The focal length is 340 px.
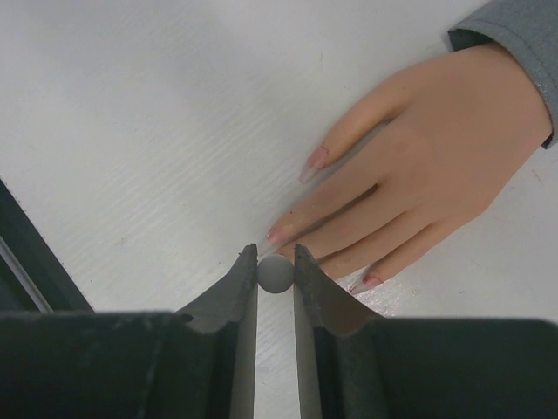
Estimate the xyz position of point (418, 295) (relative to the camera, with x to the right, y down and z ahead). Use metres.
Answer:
(0.083, 0.049, 0.203)

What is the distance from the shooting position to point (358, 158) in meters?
0.176

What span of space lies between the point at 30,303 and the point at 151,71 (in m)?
0.173

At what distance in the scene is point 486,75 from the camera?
0.159 metres

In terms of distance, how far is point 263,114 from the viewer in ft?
0.676

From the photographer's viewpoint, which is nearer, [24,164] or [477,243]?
[477,243]

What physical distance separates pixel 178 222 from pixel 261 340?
0.089 m

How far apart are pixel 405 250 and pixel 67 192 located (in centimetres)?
21.1

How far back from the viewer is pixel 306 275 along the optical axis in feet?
0.349

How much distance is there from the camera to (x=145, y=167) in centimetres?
21.3

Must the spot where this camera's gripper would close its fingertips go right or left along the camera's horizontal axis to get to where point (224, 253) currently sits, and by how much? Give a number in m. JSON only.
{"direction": "left", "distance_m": 0.033}

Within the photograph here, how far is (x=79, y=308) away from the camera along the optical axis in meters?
0.222

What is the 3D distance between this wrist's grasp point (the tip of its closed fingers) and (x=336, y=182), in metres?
0.056

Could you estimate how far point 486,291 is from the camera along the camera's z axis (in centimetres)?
20.0

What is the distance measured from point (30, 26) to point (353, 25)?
0.674 ft

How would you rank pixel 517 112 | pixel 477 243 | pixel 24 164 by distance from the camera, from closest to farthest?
pixel 517 112 → pixel 477 243 → pixel 24 164

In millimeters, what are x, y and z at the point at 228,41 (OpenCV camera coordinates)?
(-31, -105, 207)

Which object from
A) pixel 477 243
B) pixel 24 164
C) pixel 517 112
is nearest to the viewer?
pixel 517 112

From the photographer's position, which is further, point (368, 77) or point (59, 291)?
point (59, 291)

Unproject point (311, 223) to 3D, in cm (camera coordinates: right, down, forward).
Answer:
(1.8, 0.6, 19.1)

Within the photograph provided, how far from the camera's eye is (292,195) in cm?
20.6

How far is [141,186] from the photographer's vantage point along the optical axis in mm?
213

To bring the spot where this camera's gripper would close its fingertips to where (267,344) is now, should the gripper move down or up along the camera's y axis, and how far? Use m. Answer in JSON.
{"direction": "down", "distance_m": 0.063}

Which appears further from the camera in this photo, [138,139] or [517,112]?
[138,139]

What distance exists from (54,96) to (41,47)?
1.29 inches

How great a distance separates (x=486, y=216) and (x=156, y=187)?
200 mm

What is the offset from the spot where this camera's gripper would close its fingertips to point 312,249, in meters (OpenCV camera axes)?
(0.020, 0.002, 0.043)
